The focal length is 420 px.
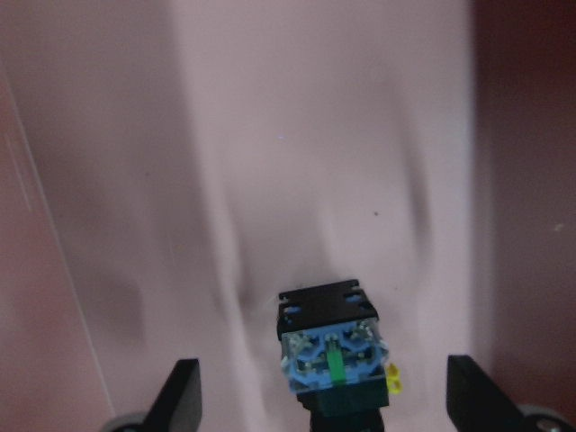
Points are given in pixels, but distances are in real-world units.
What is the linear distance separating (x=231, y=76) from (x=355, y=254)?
8.0 centimetres

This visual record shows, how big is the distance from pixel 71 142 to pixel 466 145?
13.9 centimetres

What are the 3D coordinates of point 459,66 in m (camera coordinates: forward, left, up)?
(0.143, -0.058, 0.052)

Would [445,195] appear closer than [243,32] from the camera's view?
No

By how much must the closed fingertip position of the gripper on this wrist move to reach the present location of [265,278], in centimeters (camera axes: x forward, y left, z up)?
(0.3, 2.1, 3.4)

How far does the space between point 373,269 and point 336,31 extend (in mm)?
88

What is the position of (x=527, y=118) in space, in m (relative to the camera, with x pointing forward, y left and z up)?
(0.150, -0.086, 0.036)

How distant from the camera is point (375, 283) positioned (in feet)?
0.548

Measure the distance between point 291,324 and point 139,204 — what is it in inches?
2.70

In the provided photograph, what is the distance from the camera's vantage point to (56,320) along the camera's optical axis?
0.148 m

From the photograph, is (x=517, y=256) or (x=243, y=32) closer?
(x=243, y=32)

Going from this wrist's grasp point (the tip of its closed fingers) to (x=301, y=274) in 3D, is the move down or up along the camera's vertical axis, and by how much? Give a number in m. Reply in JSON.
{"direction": "up", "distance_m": 0.035}

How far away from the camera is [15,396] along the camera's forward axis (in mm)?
127

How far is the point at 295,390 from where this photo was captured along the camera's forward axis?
14.5 cm

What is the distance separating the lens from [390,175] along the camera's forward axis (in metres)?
0.154

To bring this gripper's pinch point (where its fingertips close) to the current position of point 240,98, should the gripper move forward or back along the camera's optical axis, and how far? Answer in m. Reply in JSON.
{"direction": "back", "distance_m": 0.018}

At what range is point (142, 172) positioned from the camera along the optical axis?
0.482 ft

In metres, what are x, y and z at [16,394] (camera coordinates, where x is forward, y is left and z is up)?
(0.127, 0.083, -0.054)

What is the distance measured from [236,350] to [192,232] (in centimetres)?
5.4

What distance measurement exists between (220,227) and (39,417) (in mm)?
86

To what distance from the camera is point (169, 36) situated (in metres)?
0.135

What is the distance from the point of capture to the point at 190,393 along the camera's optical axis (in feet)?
0.430

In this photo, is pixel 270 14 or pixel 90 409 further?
pixel 90 409

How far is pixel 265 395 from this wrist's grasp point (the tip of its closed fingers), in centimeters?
3.5

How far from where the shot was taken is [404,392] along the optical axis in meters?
0.184
